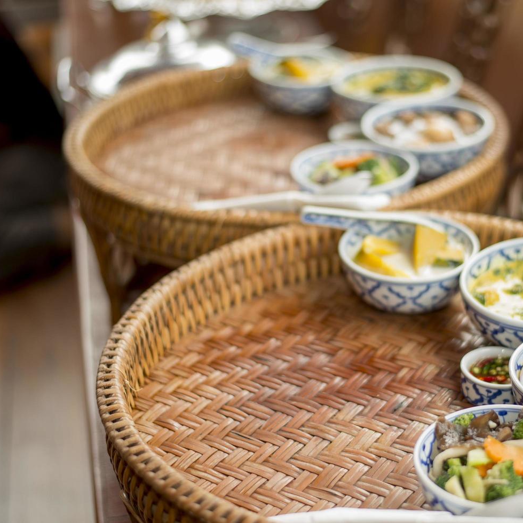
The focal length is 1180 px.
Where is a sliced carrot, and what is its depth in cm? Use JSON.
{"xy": [513, 455], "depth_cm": 76.8}
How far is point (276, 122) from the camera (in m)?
1.363
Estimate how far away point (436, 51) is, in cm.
162.2
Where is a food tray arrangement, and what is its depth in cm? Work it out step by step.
Position in the image: (212, 160)
Endpoints: (71, 167), (504, 154)
Apparent size = √((504 - 71)² + (167 - 154)²) = 433 px
Actual size ≈ 45.0 cm
Distance = focal length · actual size / apparent size = 1180 · 45.0 / 433 = 122.6 cm
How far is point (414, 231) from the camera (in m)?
1.043
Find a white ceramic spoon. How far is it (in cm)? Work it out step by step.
Position in the image: (299, 198)
Endpoints: (192, 206), (388, 195)
Apparent size = √((388 - 192)² + (206 - 195)²) = 196 px
Actual size ≈ 17.9 cm
Distance = focal length · actual size / apparent size = 1180 · 17.9 / 196 = 107.8 cm
